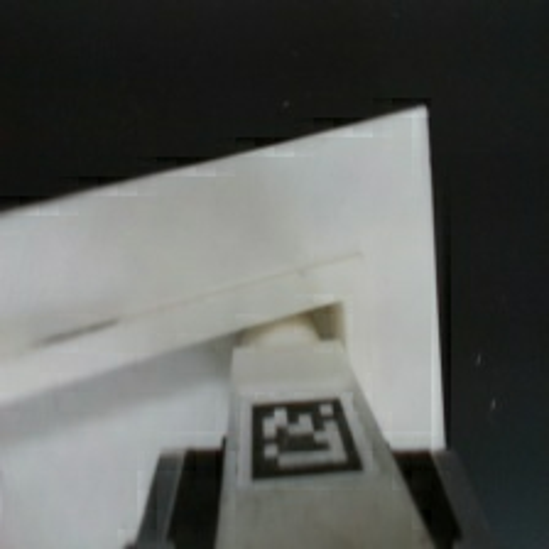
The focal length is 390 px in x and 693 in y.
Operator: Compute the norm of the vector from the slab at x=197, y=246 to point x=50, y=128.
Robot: 6.3 centimetres
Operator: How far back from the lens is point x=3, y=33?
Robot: 12.7 centimetres
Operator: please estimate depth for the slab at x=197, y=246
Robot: 10.7 centimetres
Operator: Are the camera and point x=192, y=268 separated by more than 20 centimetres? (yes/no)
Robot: No
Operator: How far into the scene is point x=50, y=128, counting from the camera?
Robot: 13.0 centimetres
